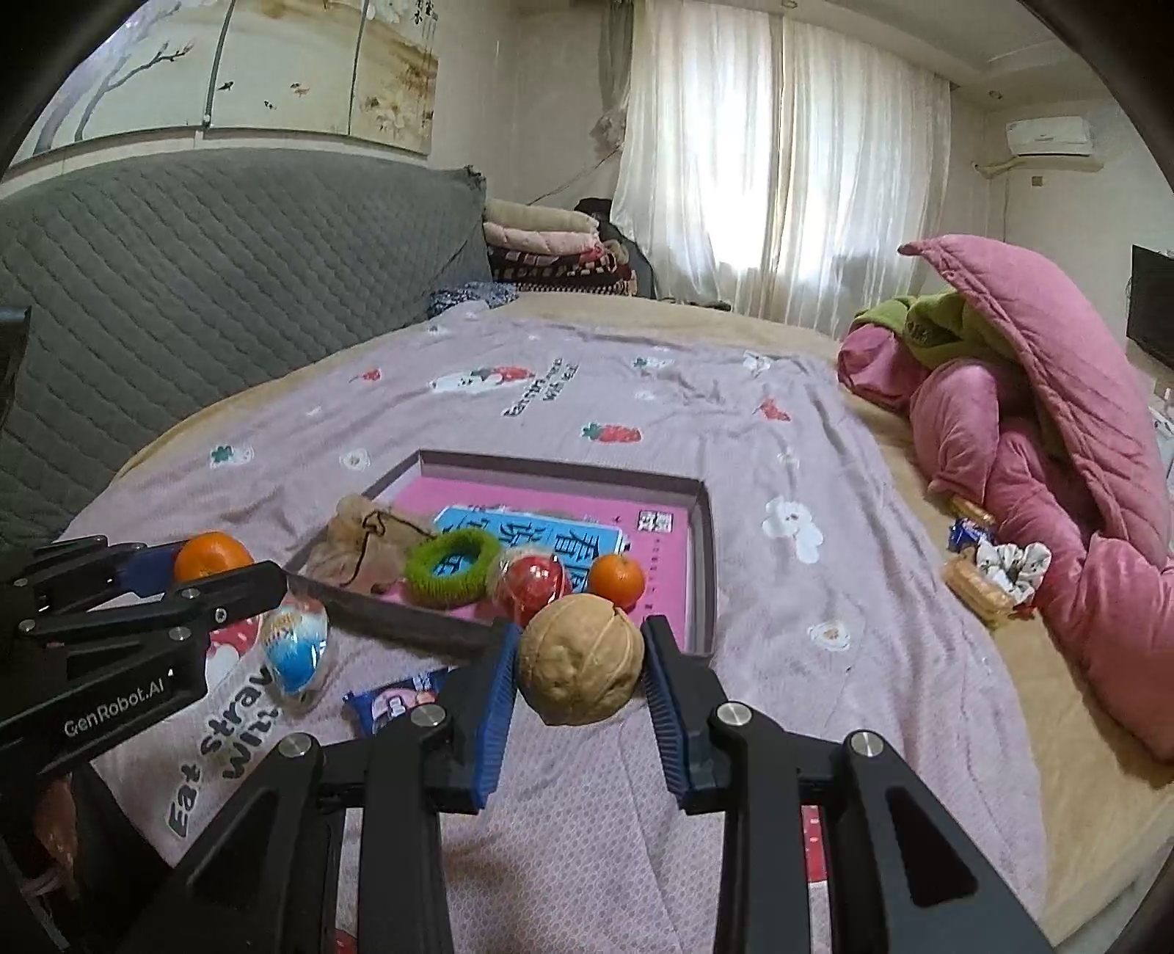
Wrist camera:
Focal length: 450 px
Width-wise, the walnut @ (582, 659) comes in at 3 cm.
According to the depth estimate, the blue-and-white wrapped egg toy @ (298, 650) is 22 cm from the camera.
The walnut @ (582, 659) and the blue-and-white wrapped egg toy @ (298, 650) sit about 21 cm from each other.
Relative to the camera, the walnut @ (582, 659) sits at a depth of 10 cm.
